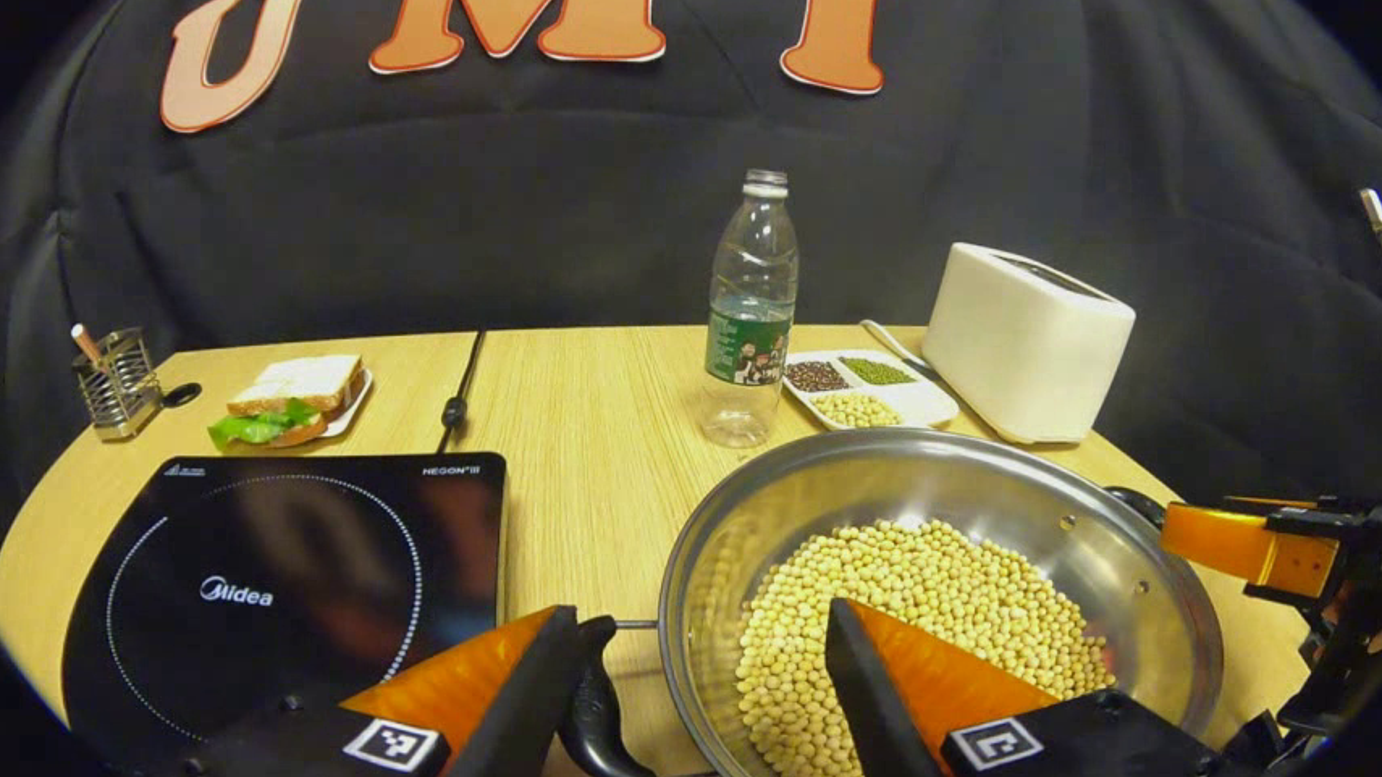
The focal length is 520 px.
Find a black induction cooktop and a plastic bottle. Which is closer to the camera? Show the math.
Black induction cooktop: at (293, 574), depth ~ 18.9 cm
Plastic bottle: at (752, 294), depth ~ 35.4 cm
Compare the depths: 18.9 < 35.4
Closer to the camera: black induction cooktop
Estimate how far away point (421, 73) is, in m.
0.447
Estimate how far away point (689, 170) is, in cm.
57.7
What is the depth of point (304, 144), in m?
0.450
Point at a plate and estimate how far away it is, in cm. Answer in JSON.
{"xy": [918, 399], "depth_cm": 46.8}
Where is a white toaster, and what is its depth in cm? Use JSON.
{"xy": [1025, 340], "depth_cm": 39.4}
